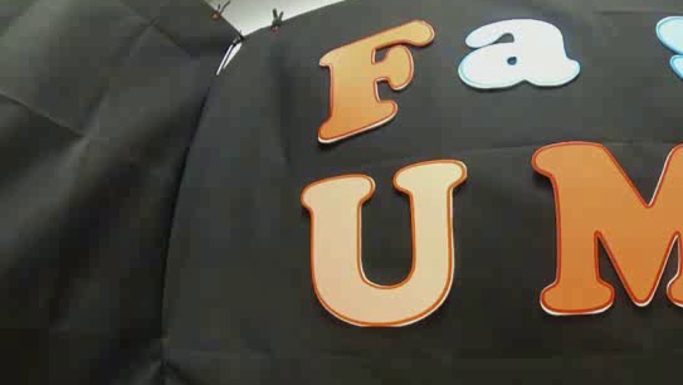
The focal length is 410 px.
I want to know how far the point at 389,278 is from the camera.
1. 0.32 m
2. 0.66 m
2
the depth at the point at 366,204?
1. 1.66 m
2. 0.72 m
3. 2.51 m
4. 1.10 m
2
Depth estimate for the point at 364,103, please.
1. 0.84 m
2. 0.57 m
1
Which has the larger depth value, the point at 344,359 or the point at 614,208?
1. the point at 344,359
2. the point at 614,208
1
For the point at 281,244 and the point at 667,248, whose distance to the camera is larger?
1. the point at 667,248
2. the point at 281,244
2
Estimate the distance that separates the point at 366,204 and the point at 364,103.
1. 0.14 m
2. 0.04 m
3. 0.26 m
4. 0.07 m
3
